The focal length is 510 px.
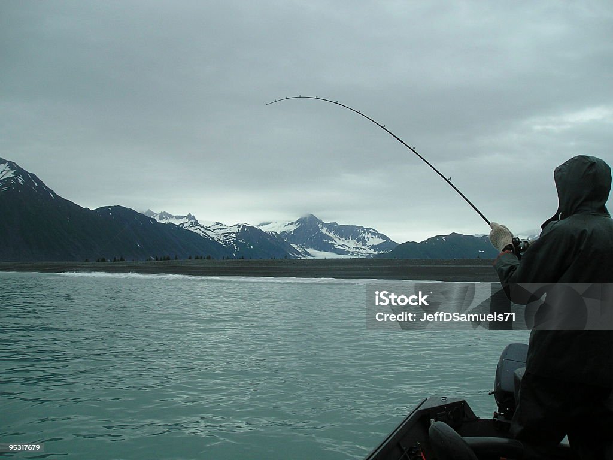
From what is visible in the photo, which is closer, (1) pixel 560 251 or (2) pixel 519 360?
(1) pixel 560 251

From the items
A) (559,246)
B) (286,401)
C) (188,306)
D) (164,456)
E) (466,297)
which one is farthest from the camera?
(466,297)

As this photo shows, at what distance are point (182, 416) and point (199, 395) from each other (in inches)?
51.4

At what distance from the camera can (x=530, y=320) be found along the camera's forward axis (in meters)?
3.50

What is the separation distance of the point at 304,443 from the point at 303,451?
0.27 m

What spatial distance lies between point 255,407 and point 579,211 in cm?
765

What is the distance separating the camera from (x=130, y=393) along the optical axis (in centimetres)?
1047

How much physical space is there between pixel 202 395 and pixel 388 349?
6.89 meters

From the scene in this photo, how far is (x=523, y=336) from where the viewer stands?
1923 cm

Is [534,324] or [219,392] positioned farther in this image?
[219,392]

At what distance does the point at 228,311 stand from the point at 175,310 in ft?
10.2

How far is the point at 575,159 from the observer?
129 inches

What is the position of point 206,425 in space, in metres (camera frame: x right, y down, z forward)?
(-1.66, 3.24, 8.45)

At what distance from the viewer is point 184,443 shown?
776 cm

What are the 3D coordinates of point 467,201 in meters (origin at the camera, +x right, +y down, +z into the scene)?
(1.86, -0.33, 5.90)

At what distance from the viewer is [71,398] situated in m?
10.2

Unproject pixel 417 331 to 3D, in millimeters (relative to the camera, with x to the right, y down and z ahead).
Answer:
(4358, 3982, 20031)

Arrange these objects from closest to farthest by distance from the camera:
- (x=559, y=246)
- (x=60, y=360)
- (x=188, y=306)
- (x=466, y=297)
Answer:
1. (x=559, y=246)
2. (x=60, y=360)
3. (x=188, y=306)
4. (x=466, y=297)

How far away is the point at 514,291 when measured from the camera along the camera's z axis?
3.42 m

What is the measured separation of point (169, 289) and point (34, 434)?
40.9 metres

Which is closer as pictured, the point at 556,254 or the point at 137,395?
the point at 556,254

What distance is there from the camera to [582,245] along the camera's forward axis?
9.91ft

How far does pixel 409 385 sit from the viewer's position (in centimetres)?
1116
